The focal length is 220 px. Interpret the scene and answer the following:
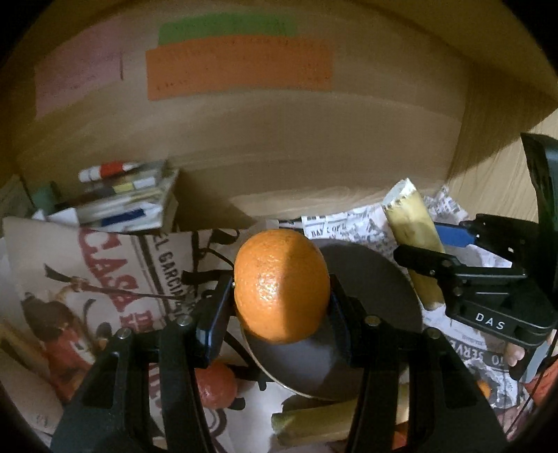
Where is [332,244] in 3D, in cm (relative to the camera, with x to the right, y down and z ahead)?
(6.7, 2.5, 26.3)

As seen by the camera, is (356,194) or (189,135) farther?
(356,194)

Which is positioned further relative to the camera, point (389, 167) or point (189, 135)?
point (389, 167)

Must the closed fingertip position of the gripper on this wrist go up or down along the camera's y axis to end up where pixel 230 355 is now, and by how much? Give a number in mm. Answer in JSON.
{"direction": "down", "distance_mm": 87}

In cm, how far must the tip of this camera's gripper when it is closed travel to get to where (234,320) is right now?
10.6

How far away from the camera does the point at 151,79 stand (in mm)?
152

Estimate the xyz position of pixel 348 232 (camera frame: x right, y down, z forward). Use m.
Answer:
(0.109, 0.011, 0.327)

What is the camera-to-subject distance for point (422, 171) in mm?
327

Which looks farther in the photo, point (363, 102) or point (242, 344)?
point (363, 102)

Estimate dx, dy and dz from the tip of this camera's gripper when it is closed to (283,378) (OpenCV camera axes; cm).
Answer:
(0.4, 8.9, 1.0)

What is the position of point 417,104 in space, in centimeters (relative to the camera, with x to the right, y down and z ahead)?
(21.3, -18.5, 24.0)

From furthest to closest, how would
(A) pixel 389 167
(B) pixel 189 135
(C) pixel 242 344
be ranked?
(A) pixel 389 167 → (B) pixel 189 135 → (C) pixel 242 344

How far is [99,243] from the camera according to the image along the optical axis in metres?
0.116

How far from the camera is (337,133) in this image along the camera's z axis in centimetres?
25.0

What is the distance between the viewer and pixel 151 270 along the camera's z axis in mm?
152

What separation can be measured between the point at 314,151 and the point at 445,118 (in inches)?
10.76

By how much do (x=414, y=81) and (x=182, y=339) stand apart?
0.374 metres

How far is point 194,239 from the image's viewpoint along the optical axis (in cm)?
17.9

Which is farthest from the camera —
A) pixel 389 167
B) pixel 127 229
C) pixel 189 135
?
pixel 389 167

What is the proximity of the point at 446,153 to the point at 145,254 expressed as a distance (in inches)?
19.54

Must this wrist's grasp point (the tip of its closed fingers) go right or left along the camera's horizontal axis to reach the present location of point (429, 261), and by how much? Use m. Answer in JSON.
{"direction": "right", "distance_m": 0.103}

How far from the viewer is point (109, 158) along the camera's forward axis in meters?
0.183

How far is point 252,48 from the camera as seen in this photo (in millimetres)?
162

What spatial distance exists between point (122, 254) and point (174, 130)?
14.1 cm

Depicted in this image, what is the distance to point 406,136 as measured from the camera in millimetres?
273

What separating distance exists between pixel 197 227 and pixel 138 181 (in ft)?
0.388
